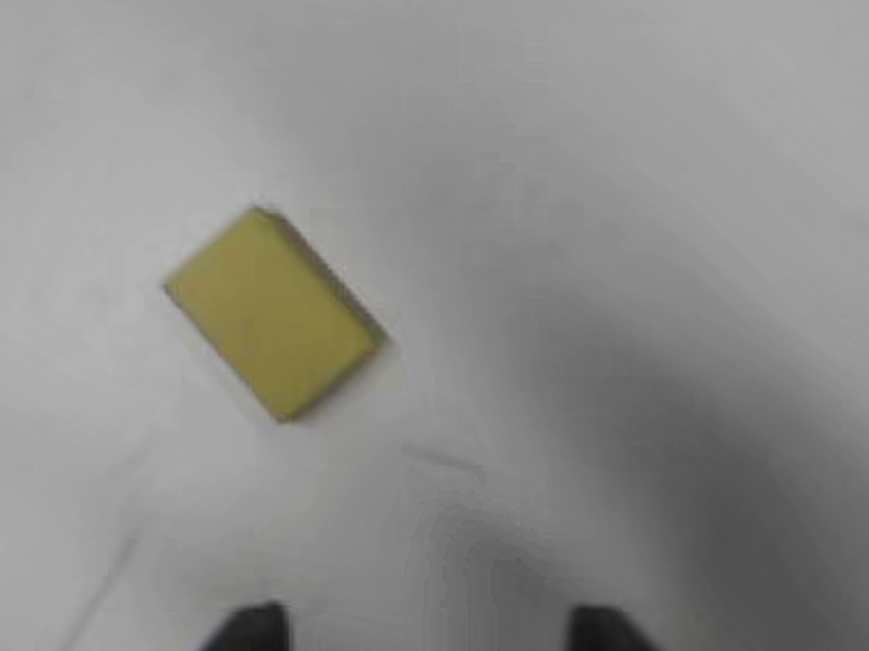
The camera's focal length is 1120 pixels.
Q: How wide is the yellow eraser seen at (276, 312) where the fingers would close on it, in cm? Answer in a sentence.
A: The yellow eraser seen at (276, 312) measures 3cm across.
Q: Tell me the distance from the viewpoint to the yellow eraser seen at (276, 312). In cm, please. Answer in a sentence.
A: The depth of the yellow eraser seen at (276, 312) is 19cm.
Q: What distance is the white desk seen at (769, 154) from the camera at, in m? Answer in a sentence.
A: Relative to the camera, the white desk seen at (769, 154) sits at a depth of 0.20m.
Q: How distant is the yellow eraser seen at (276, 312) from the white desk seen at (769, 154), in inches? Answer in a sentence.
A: The white desk seen at (769, 154) and the yellow eraser seen at (276, 312) sit about 4in from each other.
